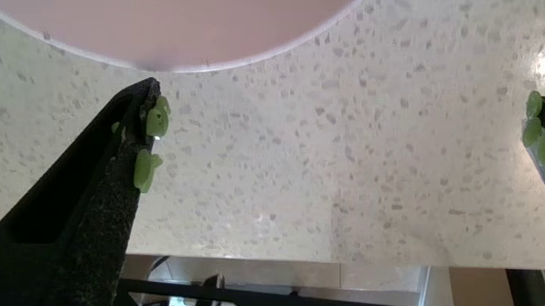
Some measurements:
Which has the larger distance to the camera, pixel <279, 226> or pixel <106, 25>? Return JSON.
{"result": "pixel <279, 226>"}

Straight-line distance, pixel <384, 67> to pixel <241, 143> in cm? Return JSON.
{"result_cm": 6.3}

Estimate the distance between the camera and pixel <384, 67>. Report lengths in cm. Return JSON.
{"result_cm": 17.1}

What's the z-distance of pixel <428, 54> from the camera in cm? Return JSON.
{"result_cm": 16.6}

Does pixel <275, 42> lie farther from the camera than pixel <241, 143>? Return JSON.
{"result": false}

